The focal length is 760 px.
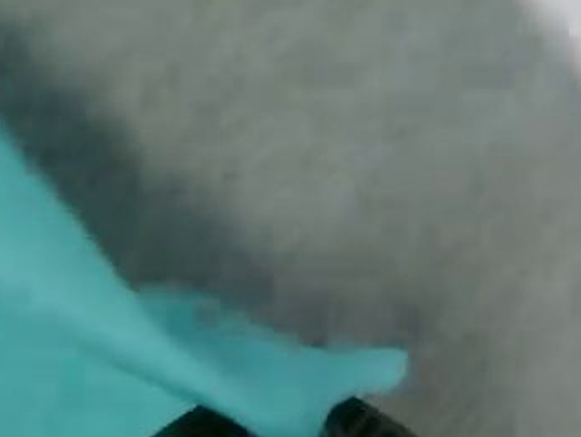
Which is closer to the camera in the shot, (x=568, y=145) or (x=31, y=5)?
(x=31, y=5)

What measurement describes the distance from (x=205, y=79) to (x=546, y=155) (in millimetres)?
157

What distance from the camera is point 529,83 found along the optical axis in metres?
0.326

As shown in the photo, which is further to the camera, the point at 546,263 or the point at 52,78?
the point at 546,263

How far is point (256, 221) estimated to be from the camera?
0.267 metres

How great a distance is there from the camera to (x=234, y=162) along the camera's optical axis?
264 millimetres

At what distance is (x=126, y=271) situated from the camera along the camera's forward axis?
0.247 metres

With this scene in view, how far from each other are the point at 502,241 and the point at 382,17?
0.342 ft

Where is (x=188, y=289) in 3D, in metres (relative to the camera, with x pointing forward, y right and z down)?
(0.255, -0.034, 0.024)

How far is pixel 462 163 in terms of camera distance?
0.308 metres

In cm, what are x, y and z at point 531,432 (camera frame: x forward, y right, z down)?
(31.6, 10.3, 9.2)

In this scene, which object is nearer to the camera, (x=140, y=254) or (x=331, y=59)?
(x=140, y=254)

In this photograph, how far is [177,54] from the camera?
25.8 cm

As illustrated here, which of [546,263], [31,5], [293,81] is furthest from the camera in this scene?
[546,263]

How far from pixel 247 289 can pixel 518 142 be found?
13.9cm

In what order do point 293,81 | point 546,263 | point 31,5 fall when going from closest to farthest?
point 31,5
point 293,81
point 546,263

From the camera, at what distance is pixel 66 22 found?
24.3 cm

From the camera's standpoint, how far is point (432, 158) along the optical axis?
0.301 m

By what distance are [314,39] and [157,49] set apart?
60 mm

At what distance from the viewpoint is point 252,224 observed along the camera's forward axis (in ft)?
0.872

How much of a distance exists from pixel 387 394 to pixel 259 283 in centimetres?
6.8

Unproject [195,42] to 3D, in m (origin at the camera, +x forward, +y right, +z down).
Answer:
(0.261, -0.032, -0.059)

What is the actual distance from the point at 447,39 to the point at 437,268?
0.093 m
